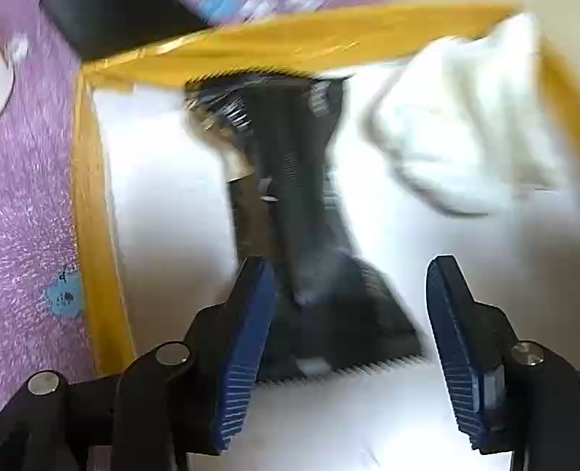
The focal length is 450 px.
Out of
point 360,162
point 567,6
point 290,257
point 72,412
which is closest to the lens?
point 72,412

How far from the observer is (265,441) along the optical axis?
0.16 meters

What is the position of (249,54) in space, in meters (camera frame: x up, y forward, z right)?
(0.082, 0.195, -0.020)

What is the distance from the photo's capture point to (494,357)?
2.96 inches

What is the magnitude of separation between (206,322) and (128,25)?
0.22 meters

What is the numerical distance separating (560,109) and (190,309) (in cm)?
20.9

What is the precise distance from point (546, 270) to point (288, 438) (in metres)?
0.14

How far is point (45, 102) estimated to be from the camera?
22.3 centimetres

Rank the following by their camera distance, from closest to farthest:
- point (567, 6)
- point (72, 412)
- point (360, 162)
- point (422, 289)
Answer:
point (72, 412), point (422, 289), point (360, 162), point (567, 6)

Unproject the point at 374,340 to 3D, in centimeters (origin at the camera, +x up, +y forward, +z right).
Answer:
(-3.7, 15.4, 2.9)

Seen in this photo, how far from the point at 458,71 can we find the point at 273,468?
0.620 feet

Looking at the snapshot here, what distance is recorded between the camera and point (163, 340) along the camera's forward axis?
0.17m

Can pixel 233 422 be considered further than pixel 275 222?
No

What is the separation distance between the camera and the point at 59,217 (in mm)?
198

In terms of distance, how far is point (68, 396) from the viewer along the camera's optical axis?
0.07 meters

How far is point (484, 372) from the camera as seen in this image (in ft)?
0.24

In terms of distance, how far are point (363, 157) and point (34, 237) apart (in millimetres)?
164

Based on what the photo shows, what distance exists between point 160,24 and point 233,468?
0.24 m

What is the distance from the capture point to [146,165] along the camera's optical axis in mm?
202

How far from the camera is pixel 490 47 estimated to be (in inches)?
7.29

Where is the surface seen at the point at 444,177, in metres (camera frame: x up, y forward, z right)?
(0.025, 0.193, 0.069)

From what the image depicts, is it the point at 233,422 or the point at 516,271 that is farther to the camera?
the point at 516,271
